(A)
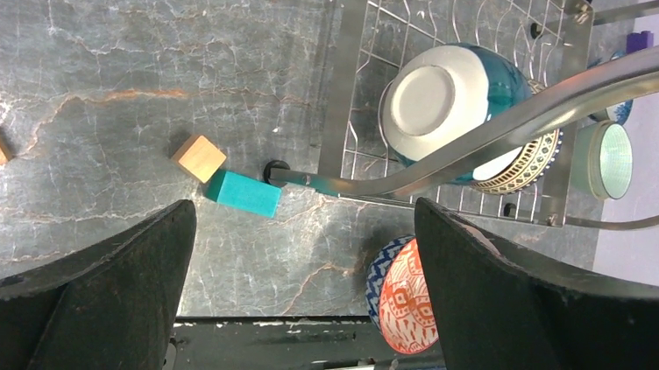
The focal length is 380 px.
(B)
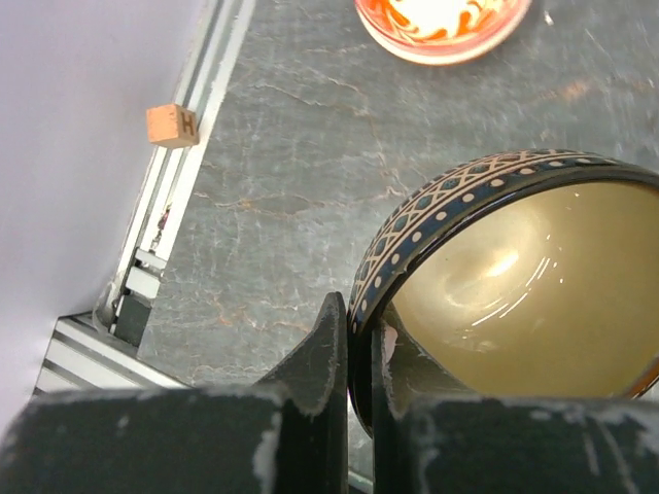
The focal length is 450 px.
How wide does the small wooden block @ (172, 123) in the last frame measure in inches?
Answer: Maybe 1.6 inches.
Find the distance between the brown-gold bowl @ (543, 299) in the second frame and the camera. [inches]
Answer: Approximately 6.7 inches.
